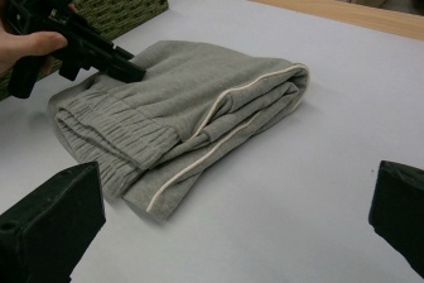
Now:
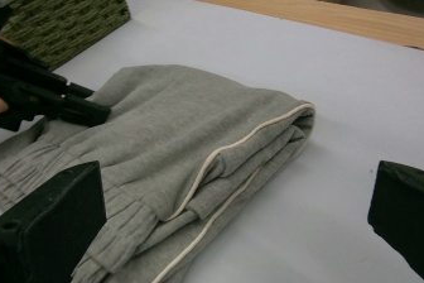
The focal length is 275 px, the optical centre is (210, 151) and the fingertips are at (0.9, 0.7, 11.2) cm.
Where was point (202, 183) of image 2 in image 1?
[214, 116]
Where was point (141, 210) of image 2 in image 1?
[168, 130]
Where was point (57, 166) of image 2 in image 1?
[104, 105]
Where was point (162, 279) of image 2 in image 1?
[178, 179]
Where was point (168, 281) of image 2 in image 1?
[182, 182]
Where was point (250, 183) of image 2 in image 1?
[252, 122]
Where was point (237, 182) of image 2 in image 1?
[241, 117]
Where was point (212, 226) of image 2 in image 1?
[219, 149]
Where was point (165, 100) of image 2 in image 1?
[192, 65]
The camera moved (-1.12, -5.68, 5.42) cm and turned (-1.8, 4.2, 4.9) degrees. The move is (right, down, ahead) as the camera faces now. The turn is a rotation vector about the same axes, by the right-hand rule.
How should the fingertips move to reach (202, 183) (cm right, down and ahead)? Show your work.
Same point in image 1: (214, 116)
Lens distortion: small
With the camera's turn undone = (214, 116) rotated by (1.8, -4.2, -4.9) degrees = (190, 108)
Disparity in y = 108 − 183 = -75 px
Pixels from centre = 108 − 151 = -43 px
Depth = (focal length × move down − pixels from centre × move ahead) / disparity = (275 × (-5.68) − (-43) × 5.42) / (-75) = (-1562 − (-233.06)) / (-75) = -1328.94 / (-75) = 17.7 cm
Right of the camera = (x − centre x) × depth / focal length = (202 − 210) × 17.7 / 275 = -0.5 cm
Down from the camera = (y − centre y) × depth / focal length = (183 − 151) × 17.7 / 275 = 2.1 cm
Offset = (right, down, depth) − fingertips = (-0.5, 2.1, 17.7) − (0.9, 0.7, 11.2) = (-1.4, 1.4, 6.5) cm
Between the fingers? no
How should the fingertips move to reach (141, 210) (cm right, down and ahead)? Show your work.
Same point in image 1: (168, 130)
Lens distortion: small
With the camera's turn undone = (168, 130) rotated by (1.8, -4.2, -4.9) degrees = (145, 126)
Disparity in y = 126 − 210 = -84 px
Pixels from centre = 126 − 151 = -25 px
Depth = (focal length × move down − pixels from centre × move ahead) / disparity = (275 × (-5.68) − (-25) × 5.42) / (-84) = (-1562 − (-135.5)) / (-84) = -1426.5 / (-84) = 17.0 cm
Right of the camera = (x − centre x) × depth / focal length = (141 − 210) × 17.0 / 275 = -4.3 cm
Down from the camera = (y − centre y) × depth / focal length = (210 − 151) × 17.0 / 275 = 3.6 cm
Offset = (right, down, depth) − fingertips = (-4.3, 3.6, 17.0) − (0.9, 0.7, 11.2) = (-5.2, 2.9, 5.8) cm
Between the fingers? no
